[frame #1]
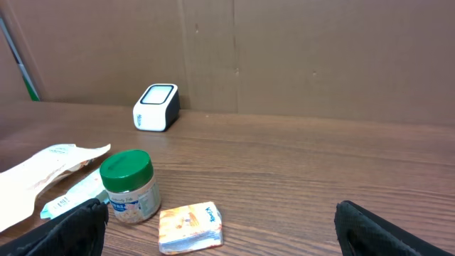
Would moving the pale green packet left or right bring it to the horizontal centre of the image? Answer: Right
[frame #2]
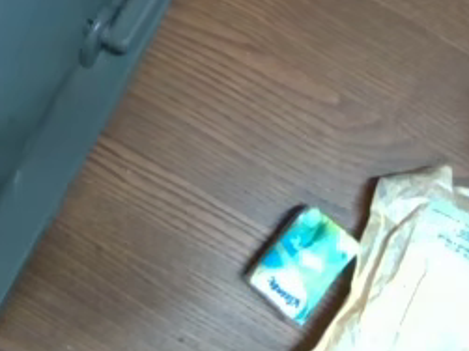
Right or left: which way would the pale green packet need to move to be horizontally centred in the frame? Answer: Left
